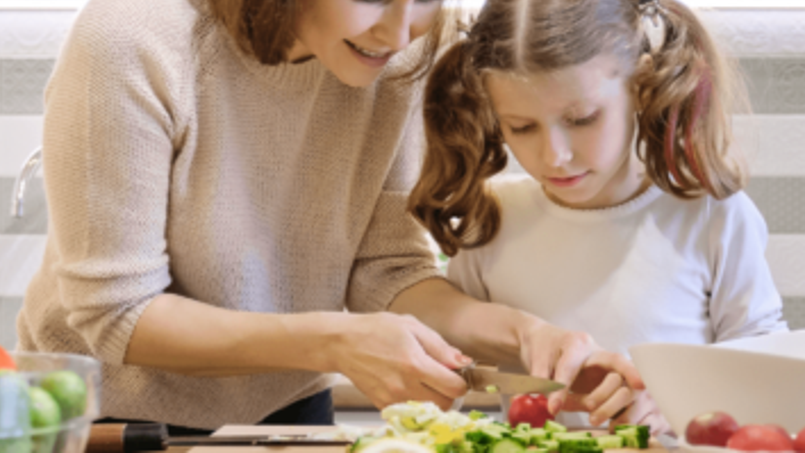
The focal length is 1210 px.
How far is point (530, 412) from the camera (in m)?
1.25
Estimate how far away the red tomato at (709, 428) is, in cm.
89.3
